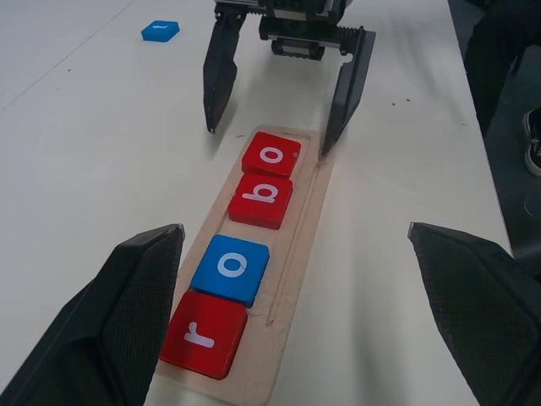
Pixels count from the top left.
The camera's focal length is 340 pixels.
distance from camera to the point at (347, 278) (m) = 0.16
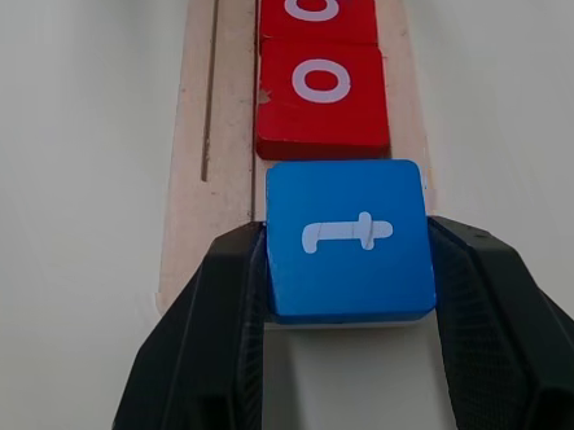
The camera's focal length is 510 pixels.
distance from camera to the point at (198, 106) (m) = 0.12
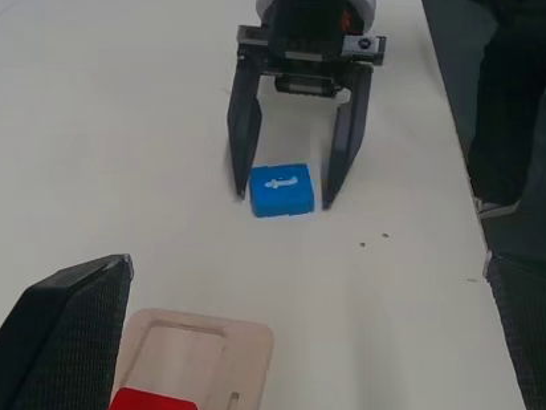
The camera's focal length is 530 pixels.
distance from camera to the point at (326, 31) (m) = 0.25
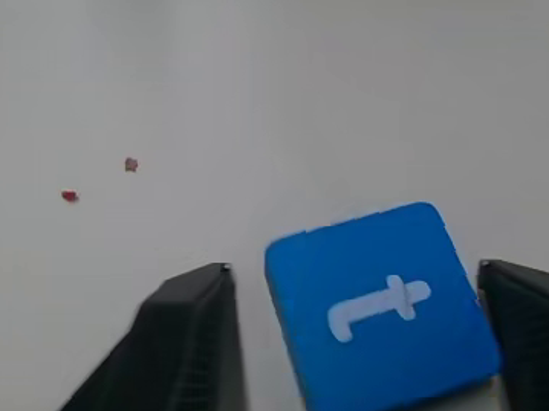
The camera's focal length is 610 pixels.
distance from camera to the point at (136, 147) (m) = 0.12
